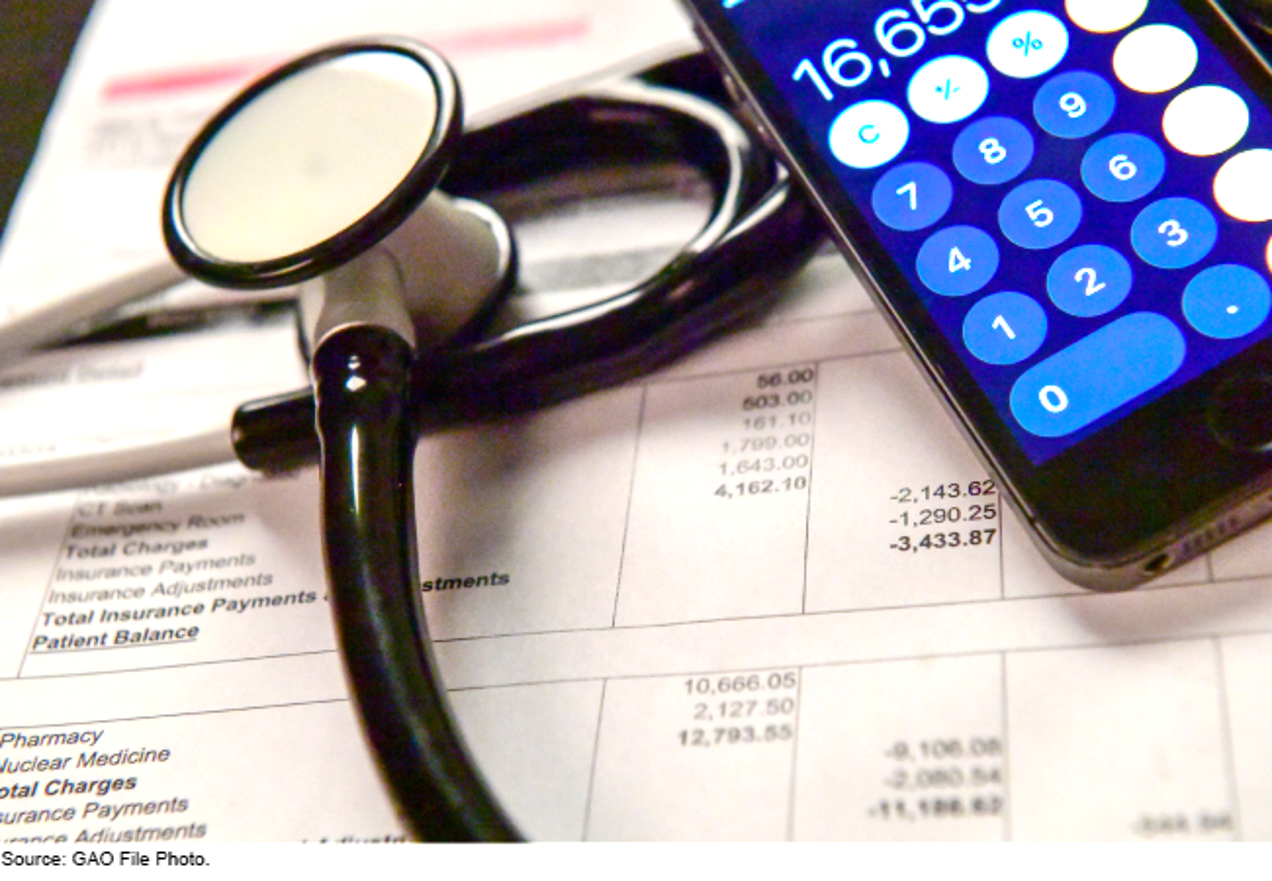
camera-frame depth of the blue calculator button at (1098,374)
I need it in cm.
22.2

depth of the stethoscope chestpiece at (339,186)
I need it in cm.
24.4

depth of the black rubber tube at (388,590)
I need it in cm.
21.9

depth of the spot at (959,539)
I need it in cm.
22.5

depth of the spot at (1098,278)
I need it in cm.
22.7

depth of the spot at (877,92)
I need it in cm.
24.3

